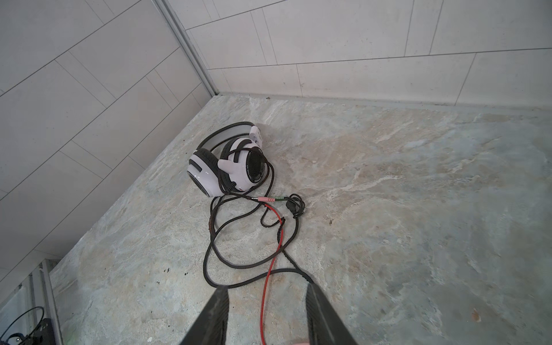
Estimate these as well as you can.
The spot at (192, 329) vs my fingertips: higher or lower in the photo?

Lower.

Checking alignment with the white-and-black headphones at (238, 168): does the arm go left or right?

Left.

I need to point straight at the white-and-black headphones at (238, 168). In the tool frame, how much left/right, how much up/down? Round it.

Left: 5 centimetres / down: 4 centimetres.

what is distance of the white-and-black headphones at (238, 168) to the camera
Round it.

35 centimetres.

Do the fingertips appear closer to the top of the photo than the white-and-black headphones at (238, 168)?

No.

